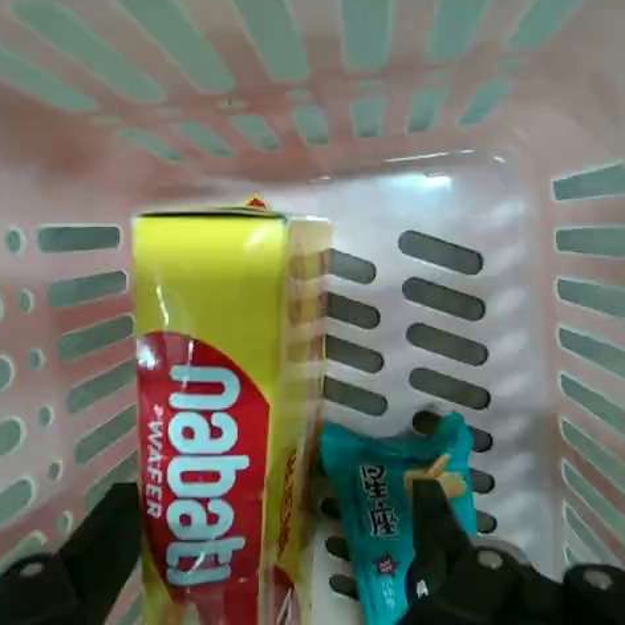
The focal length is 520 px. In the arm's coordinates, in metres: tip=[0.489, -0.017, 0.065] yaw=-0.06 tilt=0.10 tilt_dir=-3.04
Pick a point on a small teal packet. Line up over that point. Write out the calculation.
Small teal packet: pixel (380, 504)
Spot straight below the gripper: (280, 488)
Gap right in the picture ≈ 0.031 m
Gap up in the picture ≈ -0.016 m
Picture right, in the arm's axes = (cos(yaw), sin(yaw)) = (cos(-0.06), sin(-0.06)) = (0.998, -0.060)
Picture up, in the arm's axes = (-sin(yaw), cos(yaw)) = (0.060, 0.998)
Move = gap right × picture right + gap up × picture up = 0.031 × (0.998, -0.060) + (-0.016) × (0.060, 0.998) = (0.030, -0.018) m
Target = tip + move = (0.489, -0.017) + (0.030, -0.018) = (0.519, -0.035) m
Distance to move = √(0.030² + (-0.018)²) = 0.035 m
Already lined up (within 0.02 m)? 0.035 ≥ 0.02, so no
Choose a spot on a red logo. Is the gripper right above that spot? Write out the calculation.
Red logo: pixel (222, 386)
Spot straight below the gripper: (280, 488)
Gap right in the picture ≈ -0.008 m
Gap up in the picture ≈ 0.042 m
Picture right, in the arm's axes = (cos(yaw), sin(yaw)) = (cos(-0.06), sin(-0.06)) = (0.998, -0.060)
Picture up, in the arm's axes = (-sin(yaw), cos(yaw)) = (0.060, 0.998)
Move = gap right × picture right + gap up × picture up = -0.008 × (0.998, -0.060) + 0.042 × (0.060, 0.998) = (-0.005, 0.042) m
Target = tip + move = (0.489, -0.017) + (-0.005, 0.042) = (0.484, 0.025) m
Distance to move = √((-0.005)² + 0.042²) = 0.042 m
Lined up (within 0.02 m)? 0.042 ≥ 0.02, so no
